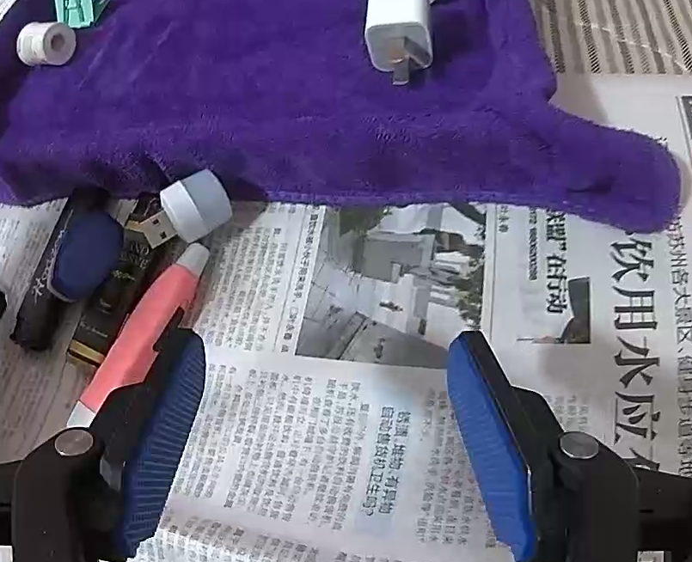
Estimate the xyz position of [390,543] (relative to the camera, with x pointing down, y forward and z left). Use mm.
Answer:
(77, 140, -13)

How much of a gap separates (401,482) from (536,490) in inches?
3.24

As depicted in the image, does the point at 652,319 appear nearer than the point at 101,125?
Yes

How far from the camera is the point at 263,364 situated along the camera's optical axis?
0.178 meters

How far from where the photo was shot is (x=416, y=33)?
191mm

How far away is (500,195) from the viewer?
0.572 ft

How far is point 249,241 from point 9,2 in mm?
408

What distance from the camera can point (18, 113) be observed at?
0.901 ft

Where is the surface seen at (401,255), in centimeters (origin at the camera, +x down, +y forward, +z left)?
(-0.9, 18.3, -1.9)

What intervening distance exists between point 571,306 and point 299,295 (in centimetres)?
9.2

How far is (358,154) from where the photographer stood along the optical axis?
168 millimetres

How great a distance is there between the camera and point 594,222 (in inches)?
6.62

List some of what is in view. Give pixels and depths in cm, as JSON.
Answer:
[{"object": "newspaper", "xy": [403, 481], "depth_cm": 15.0}]

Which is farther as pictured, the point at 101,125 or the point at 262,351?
the point at 101,125

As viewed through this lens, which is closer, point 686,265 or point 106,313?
point 686,265

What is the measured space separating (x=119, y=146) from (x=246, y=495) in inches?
5.38

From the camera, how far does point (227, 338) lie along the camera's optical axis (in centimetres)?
18.5

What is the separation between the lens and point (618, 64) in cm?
19.3
